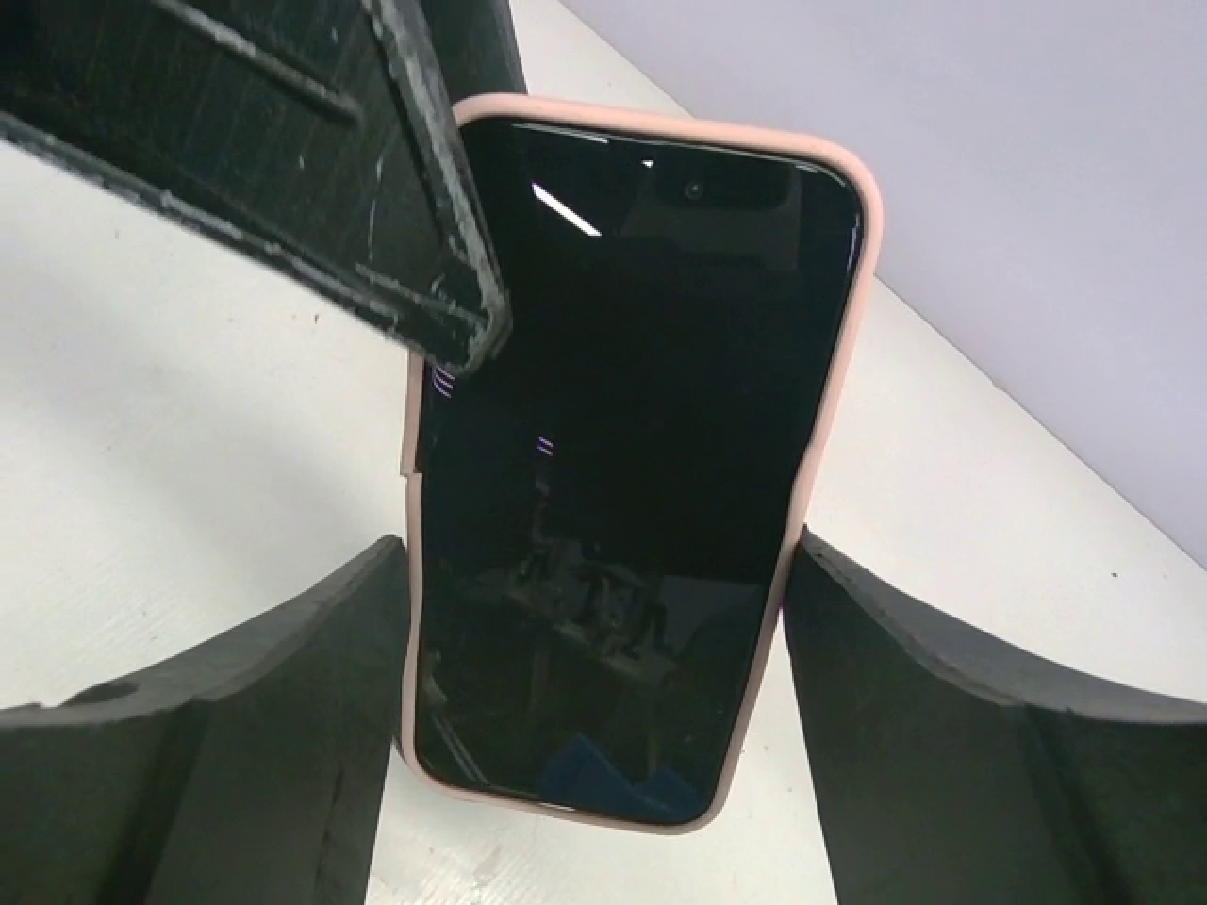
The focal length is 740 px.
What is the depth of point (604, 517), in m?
0.137
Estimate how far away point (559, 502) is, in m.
0.136
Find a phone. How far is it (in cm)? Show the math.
Location: (644, 434)
Opposite edges: (406, 429), (810, 498)
Span in the image = √((810 − 406)² + (498 − 429)²) = 410 px
True span ≈ 7.4 cm
Depth = focal length × true span ÷ span in the image = 740 × 7.4 ÷ 410 = 13.4 cm
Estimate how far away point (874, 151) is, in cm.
61.8
